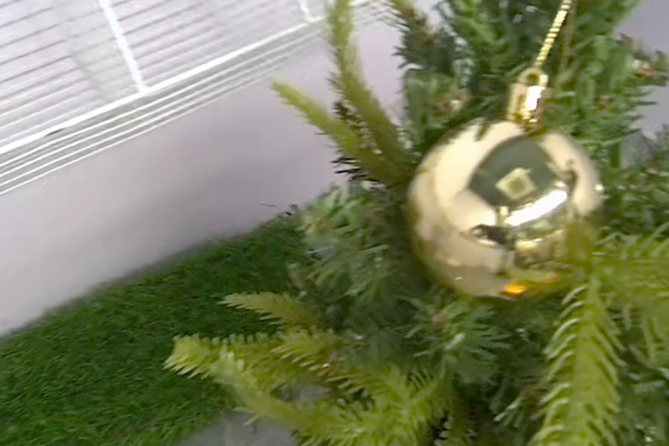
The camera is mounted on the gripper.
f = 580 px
Input: Does moving the gold bauble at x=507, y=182 to the image centre require increasing its x-coordinate?
Output: no
Input: The gold bauble sits toward which compass direction, west or east, if this photo was taken with the camera level and looking south?
Output: west
